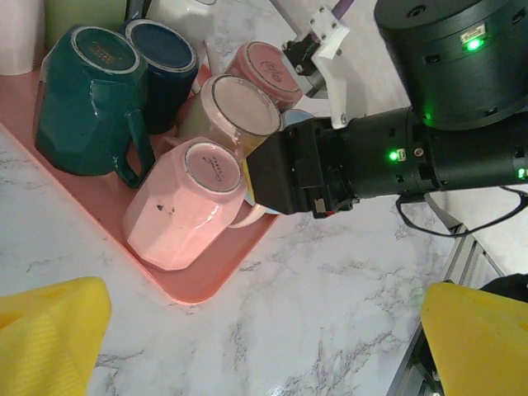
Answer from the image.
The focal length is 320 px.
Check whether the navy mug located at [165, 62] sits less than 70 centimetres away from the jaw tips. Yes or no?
Yes

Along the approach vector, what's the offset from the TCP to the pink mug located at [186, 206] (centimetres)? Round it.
13 centimetres

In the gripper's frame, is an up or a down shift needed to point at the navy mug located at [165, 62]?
Up

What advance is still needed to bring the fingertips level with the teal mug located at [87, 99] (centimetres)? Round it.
17 centimetres

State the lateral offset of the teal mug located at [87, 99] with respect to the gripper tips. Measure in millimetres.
133 millimetres to the left

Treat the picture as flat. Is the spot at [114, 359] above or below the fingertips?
Below

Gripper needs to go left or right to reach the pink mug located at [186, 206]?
Left

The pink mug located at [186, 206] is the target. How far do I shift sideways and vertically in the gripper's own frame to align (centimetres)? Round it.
6 centimetres to the left; 5 centimetres down

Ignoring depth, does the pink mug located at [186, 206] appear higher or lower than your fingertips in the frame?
Higher

